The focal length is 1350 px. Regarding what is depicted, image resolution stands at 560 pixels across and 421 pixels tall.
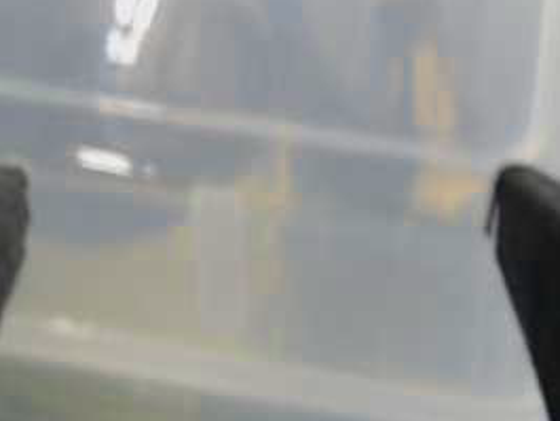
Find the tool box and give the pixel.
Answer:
(227, 30)

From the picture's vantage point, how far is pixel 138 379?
297mm

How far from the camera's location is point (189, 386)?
29.5cm

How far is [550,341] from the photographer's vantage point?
0.482ft

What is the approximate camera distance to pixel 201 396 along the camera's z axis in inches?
11.77

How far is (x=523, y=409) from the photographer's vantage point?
0.941ft

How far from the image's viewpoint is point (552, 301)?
0.144 metres

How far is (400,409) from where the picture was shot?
28.6cm
